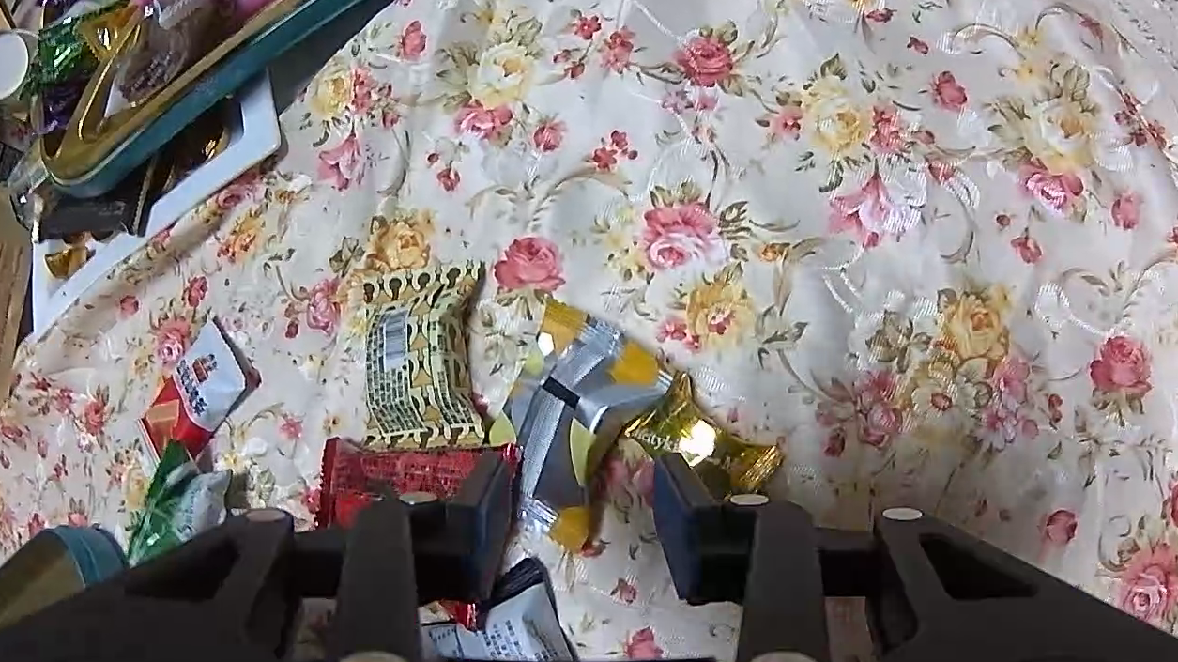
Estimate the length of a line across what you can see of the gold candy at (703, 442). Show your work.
True span ≈ 4.2 cm
Edge pixels: (656, 405), (759, 486)
Span in pixels = √((759 − 656)² + (486 − 405)²) = 131 px
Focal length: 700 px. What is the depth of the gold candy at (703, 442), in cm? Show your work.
Distance from the camera = focal length × true span ÷ span in pixels = 700 × 4.2 ÷ 131 = 22.4 cm
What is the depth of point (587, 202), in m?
0.257
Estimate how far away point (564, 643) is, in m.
0.221
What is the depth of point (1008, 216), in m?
0.208
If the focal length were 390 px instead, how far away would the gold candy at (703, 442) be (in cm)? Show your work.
Distance from the camera = focal length × true span ÷ span in pixels = 390 × 4.2 ÷ 131 = 12.5 cm
